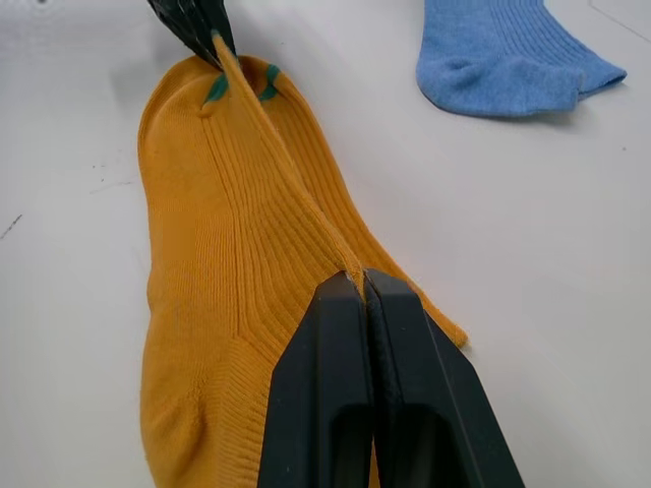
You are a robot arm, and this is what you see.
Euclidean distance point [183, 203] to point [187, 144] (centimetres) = 3.6
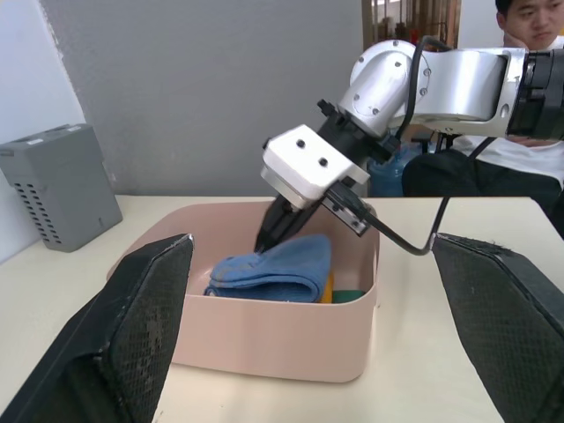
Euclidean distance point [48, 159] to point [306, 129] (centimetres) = 47.4
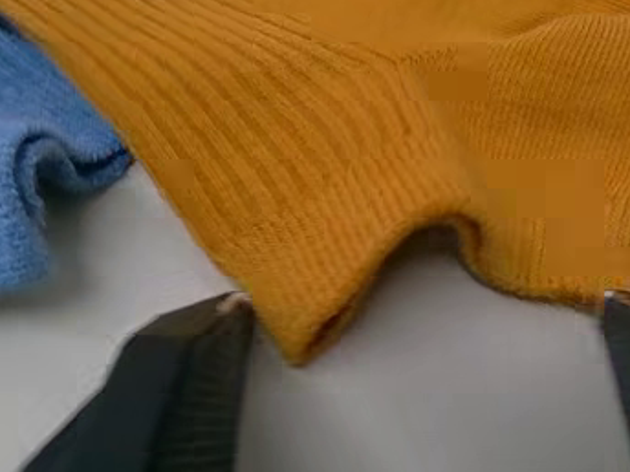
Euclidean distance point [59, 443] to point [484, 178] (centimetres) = 7.6
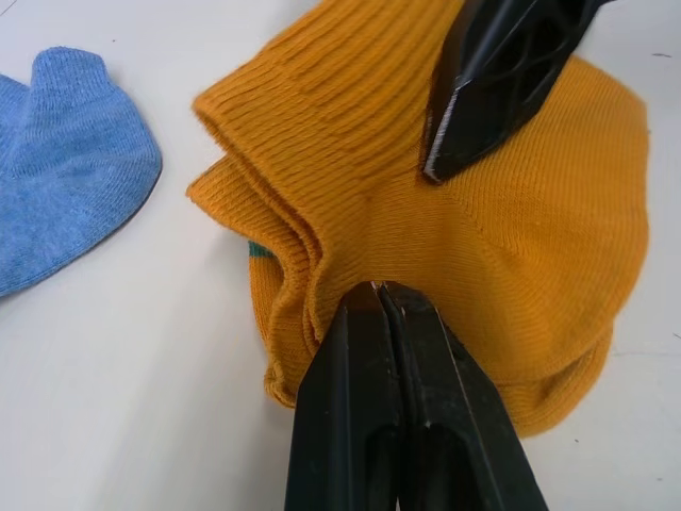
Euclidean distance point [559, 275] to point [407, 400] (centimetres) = 5.6
